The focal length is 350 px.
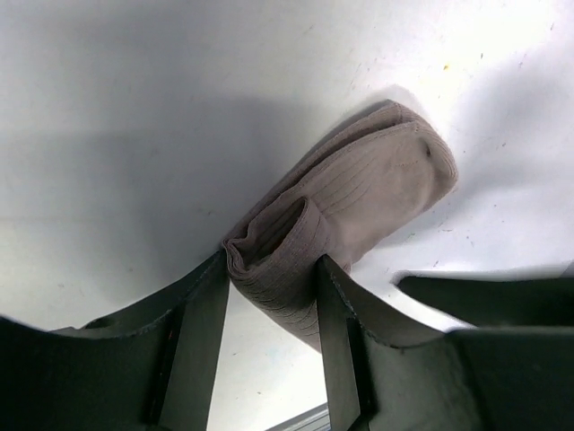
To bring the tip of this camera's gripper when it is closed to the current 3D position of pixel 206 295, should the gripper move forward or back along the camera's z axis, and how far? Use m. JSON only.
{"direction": "back", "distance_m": 0.042}

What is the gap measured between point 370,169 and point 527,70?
0.111m

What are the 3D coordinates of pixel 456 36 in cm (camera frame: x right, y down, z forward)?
(7.1, -7.5, 14.3)

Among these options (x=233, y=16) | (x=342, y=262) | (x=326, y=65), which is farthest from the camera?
(x=342, y=262)

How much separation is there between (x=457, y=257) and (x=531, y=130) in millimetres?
114

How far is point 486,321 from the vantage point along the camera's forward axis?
17.4 cm

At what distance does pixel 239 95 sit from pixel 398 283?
124mm

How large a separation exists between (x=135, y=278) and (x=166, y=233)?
0.023 m

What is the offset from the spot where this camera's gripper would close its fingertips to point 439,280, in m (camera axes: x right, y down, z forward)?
(0.079, 0.012, 0.016)

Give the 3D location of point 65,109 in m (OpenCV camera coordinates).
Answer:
(-0.056, -0.028, 0.089)

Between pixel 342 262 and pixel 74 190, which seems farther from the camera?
pixel 342 262

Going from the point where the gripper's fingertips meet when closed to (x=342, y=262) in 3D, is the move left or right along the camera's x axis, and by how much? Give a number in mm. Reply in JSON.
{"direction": "right", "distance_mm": 33}

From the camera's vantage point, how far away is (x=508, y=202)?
0.916 feet

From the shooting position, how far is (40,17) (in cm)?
7.6

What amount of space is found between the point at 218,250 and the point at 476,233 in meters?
0.229

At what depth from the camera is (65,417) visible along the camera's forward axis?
0.150 feet

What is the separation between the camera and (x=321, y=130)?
0.137m

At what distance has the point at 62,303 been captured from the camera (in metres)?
0.124

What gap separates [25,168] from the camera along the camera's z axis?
9.2cm

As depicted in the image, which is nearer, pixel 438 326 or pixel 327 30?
pixel 327 30

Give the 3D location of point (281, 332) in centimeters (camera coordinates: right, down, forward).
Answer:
(-0.3, 7.1, 21.7)

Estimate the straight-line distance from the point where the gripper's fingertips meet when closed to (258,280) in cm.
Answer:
1.7

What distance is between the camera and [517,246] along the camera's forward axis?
36.4 cm

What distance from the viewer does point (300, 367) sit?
0.265 metres

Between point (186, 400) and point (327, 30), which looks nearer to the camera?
point (186, 400)

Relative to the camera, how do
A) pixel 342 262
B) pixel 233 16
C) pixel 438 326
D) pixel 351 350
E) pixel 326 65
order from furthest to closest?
pixel 438 326 → pixel 342 262 → pixel 326 65 → pixel 233 16 → pixel 351 350

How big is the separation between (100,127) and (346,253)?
123mm
